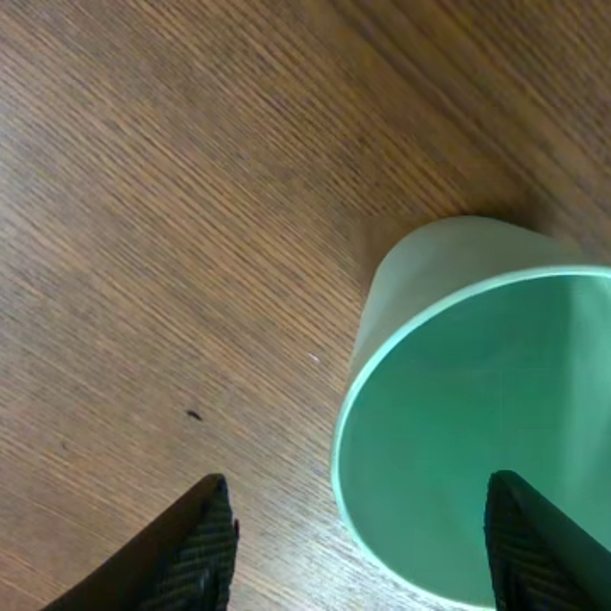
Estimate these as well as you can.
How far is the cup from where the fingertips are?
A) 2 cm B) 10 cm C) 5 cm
B
